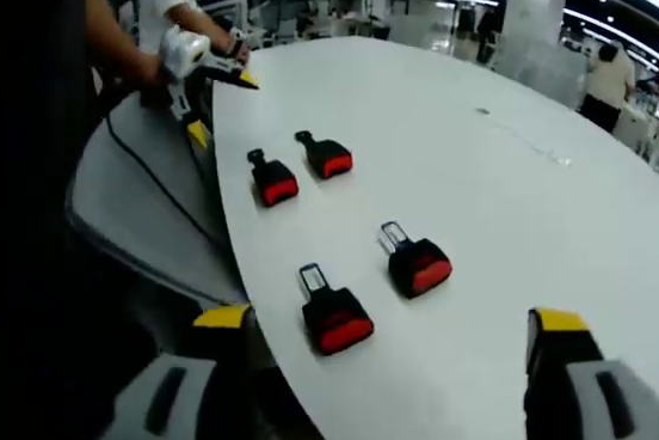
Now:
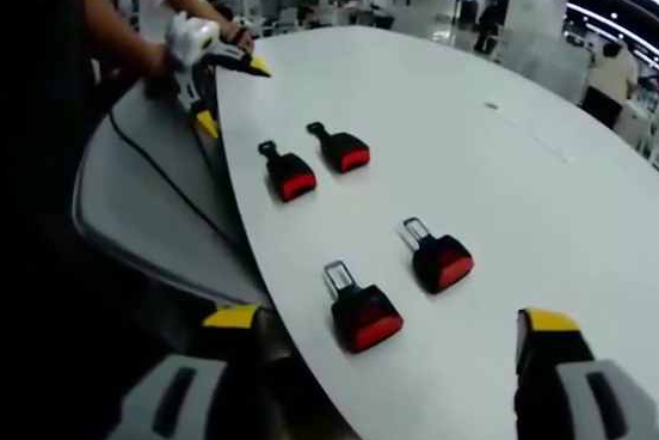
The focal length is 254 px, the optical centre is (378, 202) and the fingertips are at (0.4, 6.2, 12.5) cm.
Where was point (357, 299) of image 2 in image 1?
[328, 301]
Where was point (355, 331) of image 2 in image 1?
[325, 333]
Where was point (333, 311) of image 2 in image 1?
[304, 312]
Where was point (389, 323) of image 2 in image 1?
[360, 326]
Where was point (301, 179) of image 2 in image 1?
[283, 185]
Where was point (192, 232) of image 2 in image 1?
[182, 235]
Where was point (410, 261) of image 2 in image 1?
[386, 265]
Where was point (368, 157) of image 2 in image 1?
[350, 163]
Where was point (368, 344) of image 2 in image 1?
[338, 347]
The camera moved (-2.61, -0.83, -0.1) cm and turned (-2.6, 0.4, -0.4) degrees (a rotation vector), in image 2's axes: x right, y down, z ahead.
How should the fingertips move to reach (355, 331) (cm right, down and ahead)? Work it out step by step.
In image 1: (325, 333)
Lens distortion: too large to triangulate
Depth: about 18.1 cm
Right of the camera: about -1.8 cm
Down from the camera: about 10.2 cm
From the fingertips = (right, down, depth) - fingertips = (-1.8, 10.2, 18.1) - (0.4, 6.2, 12.5) = (-2.2, 4.0, 5.6) cm
Would closing now pinch that exact spot? no
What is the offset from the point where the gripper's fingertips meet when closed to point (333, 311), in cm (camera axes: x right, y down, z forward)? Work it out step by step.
In image 1: (304, 312)
Lens distortion: too large to triangulate
Depth: about 20.0 cm
Right of the camera: about -3.8 cm
Down from the camera: about 9.3 cm
From the fingertips = (right, down, depth) - fingertips = (-3.8, 9.3, 20.0) - (0.4, 6.2, 12.5) = (-4.2, 3.1, 7.5) cm
Would closing now pinch that exact spot? no
